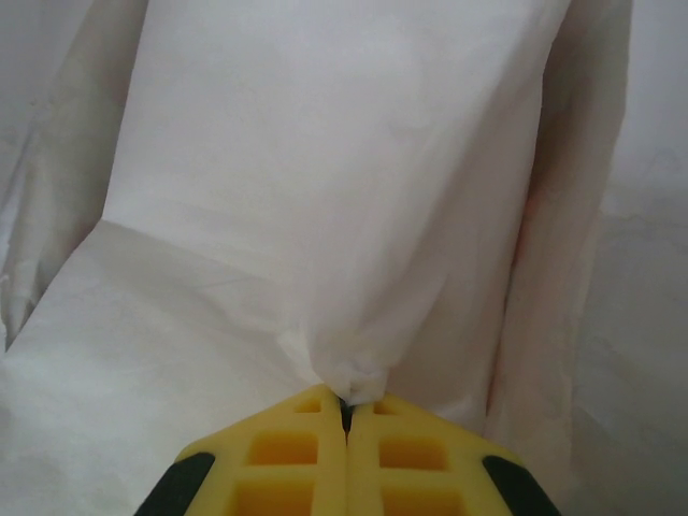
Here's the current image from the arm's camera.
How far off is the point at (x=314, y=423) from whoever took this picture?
7.3 centimeters.

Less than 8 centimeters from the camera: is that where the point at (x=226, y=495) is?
Yes.

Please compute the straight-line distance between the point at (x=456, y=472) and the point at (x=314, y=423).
2.5 centimeters.

